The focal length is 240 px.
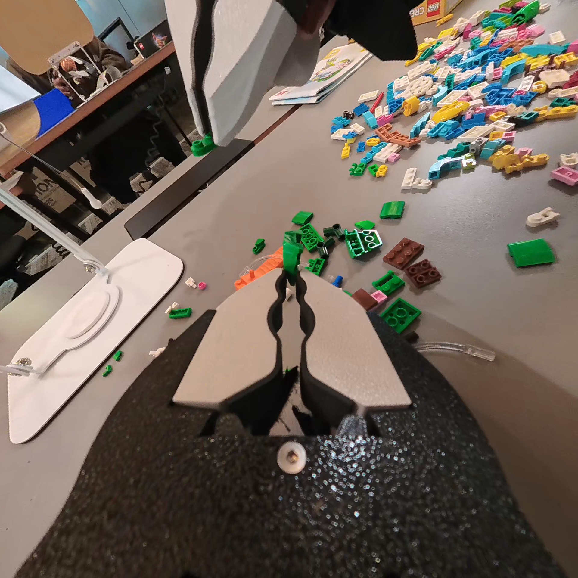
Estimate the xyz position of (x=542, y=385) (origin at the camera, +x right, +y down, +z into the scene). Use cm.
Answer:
(11.6, 4.4, 11.1)

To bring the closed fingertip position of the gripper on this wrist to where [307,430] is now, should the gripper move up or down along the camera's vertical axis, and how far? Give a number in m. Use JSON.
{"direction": "down", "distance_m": 0.090}

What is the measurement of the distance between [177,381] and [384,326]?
0.231 feet

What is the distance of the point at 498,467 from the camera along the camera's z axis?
0.170ft

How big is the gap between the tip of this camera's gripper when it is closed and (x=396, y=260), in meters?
0.081

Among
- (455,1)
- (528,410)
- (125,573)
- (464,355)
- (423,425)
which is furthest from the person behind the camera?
(455,1)

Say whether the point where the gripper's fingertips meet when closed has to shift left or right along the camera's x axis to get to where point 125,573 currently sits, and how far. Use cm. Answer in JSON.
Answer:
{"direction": "left", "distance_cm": 2.5}

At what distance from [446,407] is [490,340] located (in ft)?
0.304

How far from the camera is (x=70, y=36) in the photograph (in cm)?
101.5

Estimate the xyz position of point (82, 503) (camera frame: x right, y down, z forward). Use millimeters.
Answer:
(-39, 41, 46)

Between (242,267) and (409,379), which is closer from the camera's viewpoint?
(409,379)

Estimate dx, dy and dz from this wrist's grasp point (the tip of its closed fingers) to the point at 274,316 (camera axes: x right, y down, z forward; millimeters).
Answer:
(-6, 20, -47)

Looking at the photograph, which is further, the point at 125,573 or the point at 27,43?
the point at 27,43

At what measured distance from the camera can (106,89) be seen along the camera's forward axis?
1.106 m

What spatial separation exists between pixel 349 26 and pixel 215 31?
68mm

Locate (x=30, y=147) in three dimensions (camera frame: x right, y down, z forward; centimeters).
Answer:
(-112.0, -61.4, 105.1)

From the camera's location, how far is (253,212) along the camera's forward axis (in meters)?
0.287

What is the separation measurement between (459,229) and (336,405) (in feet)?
0.545

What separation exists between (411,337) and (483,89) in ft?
0.877

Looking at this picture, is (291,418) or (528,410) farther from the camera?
(291,418)

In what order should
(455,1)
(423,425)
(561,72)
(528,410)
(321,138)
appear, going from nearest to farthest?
(423,425), (528,410), (561,72), (321,138), (455,1)

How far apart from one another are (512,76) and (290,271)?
31.9cm

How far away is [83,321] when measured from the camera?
276 mm

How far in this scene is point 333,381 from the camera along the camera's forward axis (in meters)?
0.069

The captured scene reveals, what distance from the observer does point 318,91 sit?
392mm

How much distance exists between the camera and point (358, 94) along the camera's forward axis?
351 millimetres

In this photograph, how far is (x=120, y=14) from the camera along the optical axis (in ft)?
8.152
